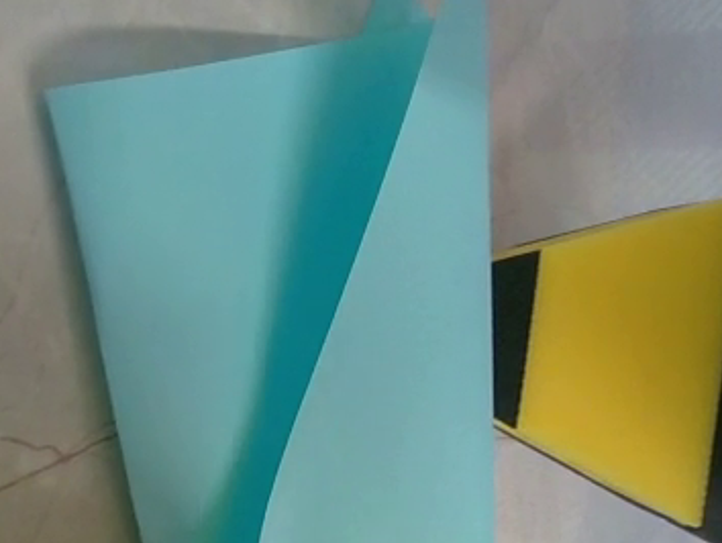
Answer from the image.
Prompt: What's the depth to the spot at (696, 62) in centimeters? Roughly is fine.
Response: Roughly 27 cm

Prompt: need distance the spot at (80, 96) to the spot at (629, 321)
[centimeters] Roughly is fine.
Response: Roughly 10 cm

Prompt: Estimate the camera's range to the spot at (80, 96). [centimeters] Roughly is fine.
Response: Roughly 8 cm

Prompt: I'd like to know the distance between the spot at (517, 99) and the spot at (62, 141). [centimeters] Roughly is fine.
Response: Roughly 11 cm

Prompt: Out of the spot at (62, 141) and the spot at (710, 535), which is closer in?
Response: The spot at (62, 141)

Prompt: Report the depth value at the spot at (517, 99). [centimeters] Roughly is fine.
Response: Roughly 16 cm

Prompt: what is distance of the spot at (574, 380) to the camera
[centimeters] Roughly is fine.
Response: Roughly 13 cm

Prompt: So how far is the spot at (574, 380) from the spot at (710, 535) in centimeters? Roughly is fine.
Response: Roughly 4 cm

